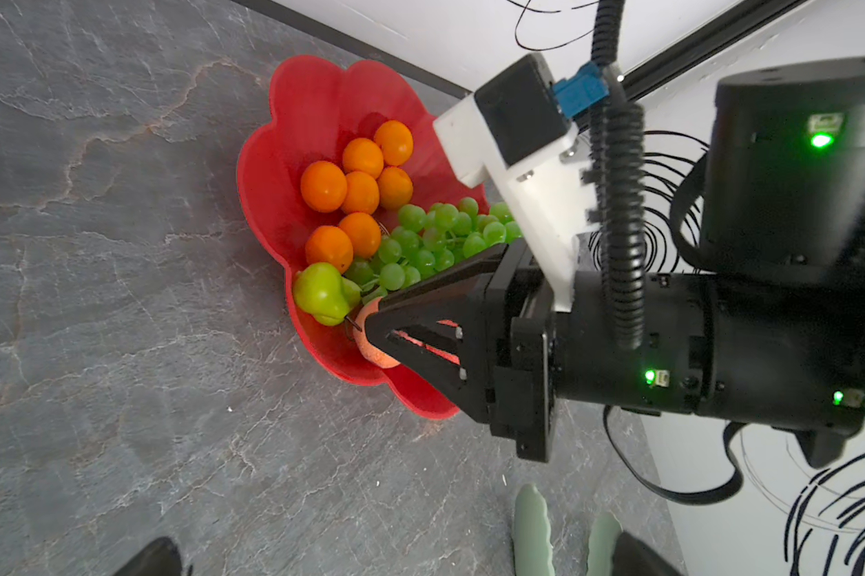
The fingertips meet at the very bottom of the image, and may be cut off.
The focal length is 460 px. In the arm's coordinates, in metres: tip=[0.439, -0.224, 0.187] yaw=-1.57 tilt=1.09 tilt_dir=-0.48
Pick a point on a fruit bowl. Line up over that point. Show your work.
Fruit bowl: pixel (315, 109)
Going straight down, the gripper lands at: (136, 543)
Error right in the image ≈ 0.051 m
Error up in the image ≈ 0.256 m
Image right, in the arm's axes = (cos(yaw), sin(yaw)) = (cos(-1.57), sin(-1.57)) = (0.001, -1.000)
Image up, in the arm's axes = (-sin(yaw), cos(yaw)) = (1.000, 0.001)
Move = error right · image right + error up · image up = 0.051 · (0.001, -1.000) + 0.256 · (1.000, 0.001) = (0.256, -0.051) m
Target = tip + move = (0.439, -0.224) + (0.256, -0.051) = (0.695, -0.275) m
Length of the move = √(0.256² + (-0.051)²) = 0.261 m
Lined up already (within 0.02 m)? 0.261 ≥ 0.02, so no
